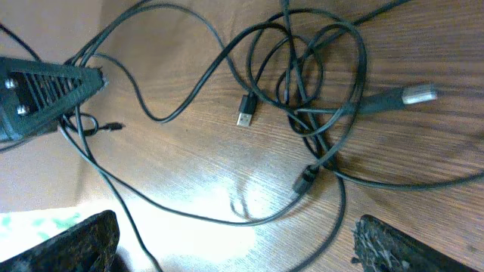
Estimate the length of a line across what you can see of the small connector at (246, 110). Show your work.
True size ≈ 3.3 cm
Opposite edges: (243, 126), (251, 93)
Size in pixels = √((251 - 243)² + (126 - 93)²) = 34 px
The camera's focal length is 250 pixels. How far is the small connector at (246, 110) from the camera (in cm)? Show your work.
Distance from the camera = focal length · true size / size in pixels = 250 · 3.3 / 34 = 24.3 cm
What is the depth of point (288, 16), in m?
0.215
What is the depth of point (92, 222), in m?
0.079
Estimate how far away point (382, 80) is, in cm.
15.3
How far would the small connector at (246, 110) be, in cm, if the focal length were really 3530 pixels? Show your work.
Distance from the camera = focal length · true size / size in pixels = 3530 · 3.3 / 34 = 342.6 cm
